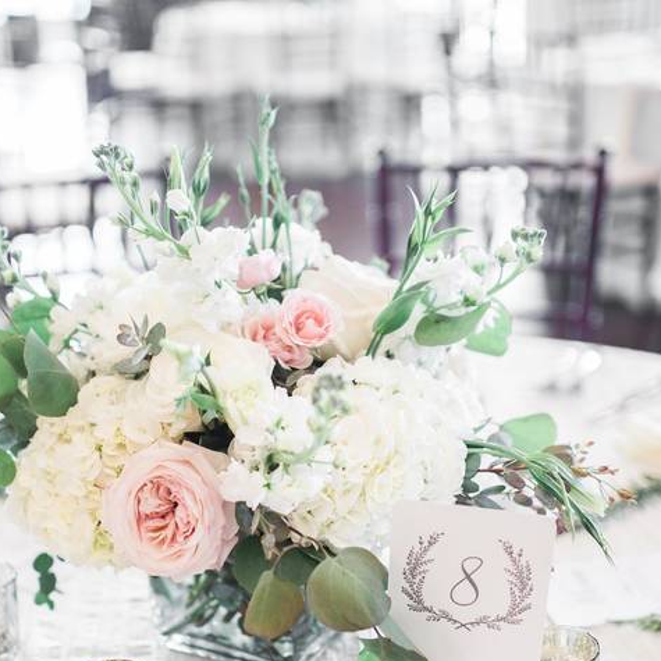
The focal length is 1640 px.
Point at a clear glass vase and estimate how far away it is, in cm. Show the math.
Location: (223, 629)
Endpoints: (152, 592), (315, 658)
Apparent size = sqrt((315 - 152)^2 + (658 - 592)^2) = 176 px
True size: about 11.2 cm
Depth = focal length * true size / apparent size = 1640 * 11.2 / 176 = 104.4 cm
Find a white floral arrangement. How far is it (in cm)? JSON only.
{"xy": [256, 404], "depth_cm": 87.9}
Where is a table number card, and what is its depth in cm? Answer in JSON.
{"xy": [475, 597], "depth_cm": 93.2}
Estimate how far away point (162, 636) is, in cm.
108.4
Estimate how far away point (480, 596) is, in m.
0.931
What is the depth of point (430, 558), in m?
0.931
